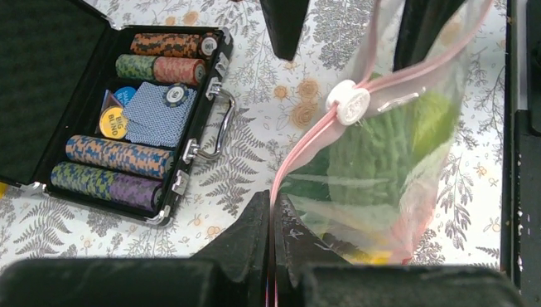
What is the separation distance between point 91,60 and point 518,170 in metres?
0.62

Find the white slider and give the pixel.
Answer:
[352, 106]

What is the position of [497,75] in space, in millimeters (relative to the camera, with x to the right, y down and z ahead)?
(281, -97, 432)

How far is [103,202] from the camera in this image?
479 millimetres

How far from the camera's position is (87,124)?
545mm

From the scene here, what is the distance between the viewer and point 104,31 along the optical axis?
593mm

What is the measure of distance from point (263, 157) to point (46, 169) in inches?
12.49

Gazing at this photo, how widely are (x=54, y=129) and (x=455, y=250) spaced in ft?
1.86

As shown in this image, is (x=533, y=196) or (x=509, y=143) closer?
(x=533, y=196)

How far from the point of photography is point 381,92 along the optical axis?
138 mm

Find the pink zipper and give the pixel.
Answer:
(301,148)

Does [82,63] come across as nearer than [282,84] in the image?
No

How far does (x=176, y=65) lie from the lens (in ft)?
1.69

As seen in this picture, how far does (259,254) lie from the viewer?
85 mm

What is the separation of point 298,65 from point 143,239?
0.32 metres

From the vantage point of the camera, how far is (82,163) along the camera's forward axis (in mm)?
517

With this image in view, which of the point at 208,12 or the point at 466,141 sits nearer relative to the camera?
the point at 466,141

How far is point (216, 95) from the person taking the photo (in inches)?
19.63

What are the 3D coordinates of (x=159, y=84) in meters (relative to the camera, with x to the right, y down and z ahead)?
(-0.167, -0.104, 0.540)
